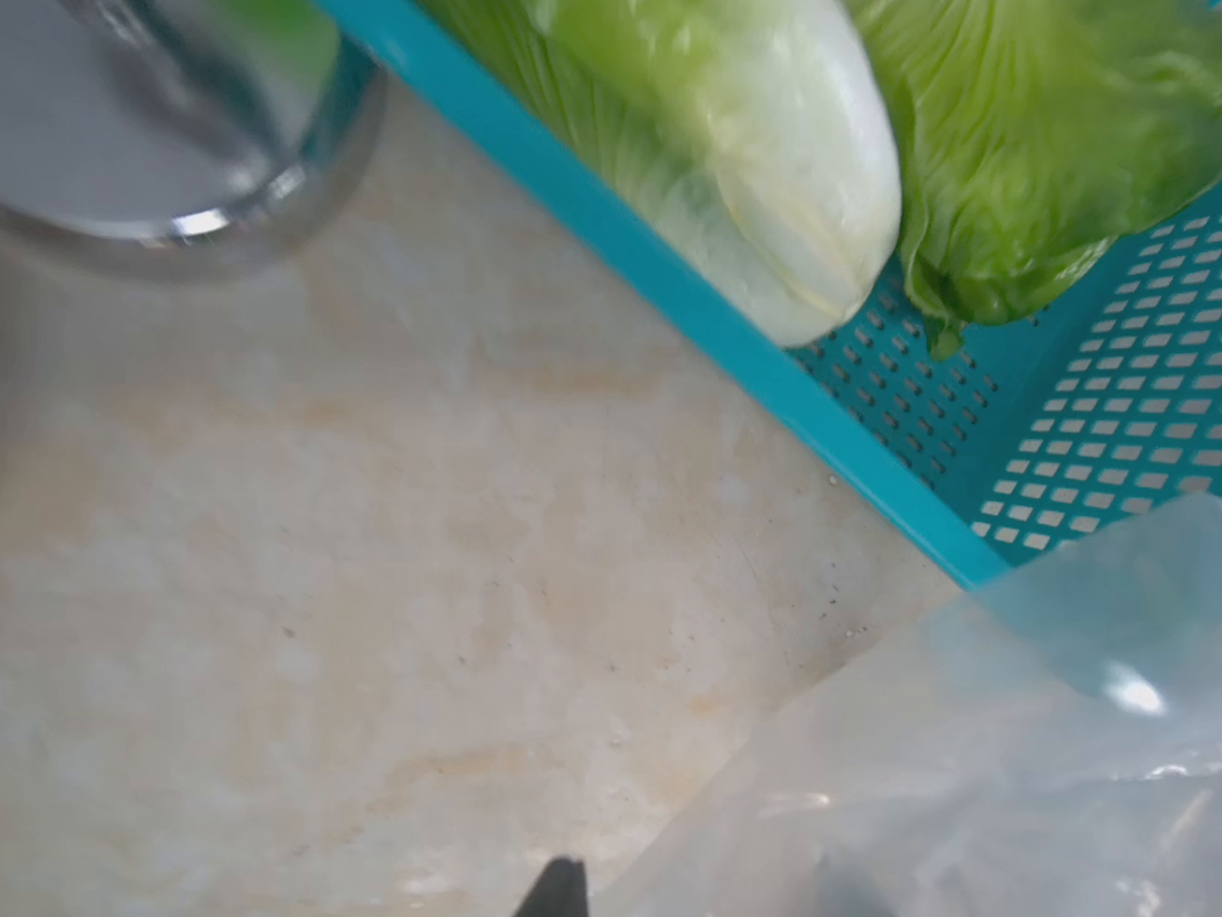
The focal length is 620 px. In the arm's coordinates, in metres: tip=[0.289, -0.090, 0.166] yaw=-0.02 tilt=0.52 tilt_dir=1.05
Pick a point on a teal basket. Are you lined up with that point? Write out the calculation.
Teal basket: pixel (1187, 376)
Going straight down, the gripper lands at: (580, 660)
Gap right in the image ≈ 0.225 m
Gap up in the image ≈ 0.104 m
Image right, in the arm's axes = (cos(yaw), sin(yaw)) = (cos(-0.02), sin(-0.02)) = (1.000, -0.020)
Image up, in the arm's axes = (-sin(yaw), cos(yaw)) = (0.020, 1.000)
Move = gap right * image right + gap up * image up = 0.225 * (1.000, -0.020) + 0.104 * (0.020, 1.000) = (0.227, 0.099) m
Goal = tip + move = (0.289, -0.090) + (0.227, 0.099) = (0.516, 0.009) m
Distance to move = sqrt(0.227^2 + 0.099^2) = 0.248 m
Lined up (within 0.02 m)? 0.248 >= 0.02, so no
